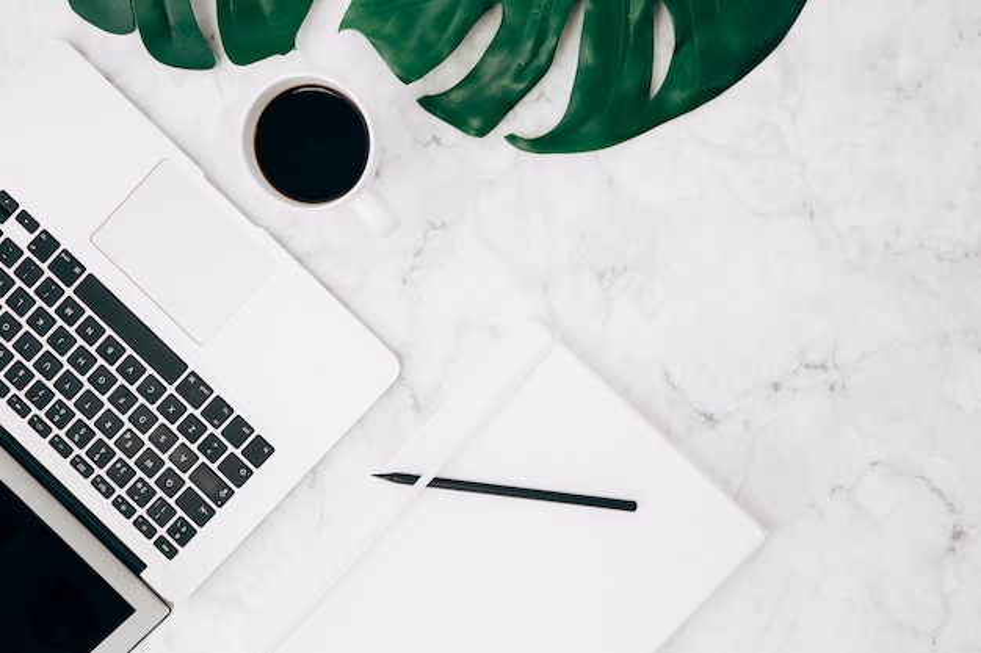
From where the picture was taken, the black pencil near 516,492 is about 89.3 centimeters away.
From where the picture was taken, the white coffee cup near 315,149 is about 88.1 centimeters away.
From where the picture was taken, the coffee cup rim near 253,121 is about 87.3 centimeters away.
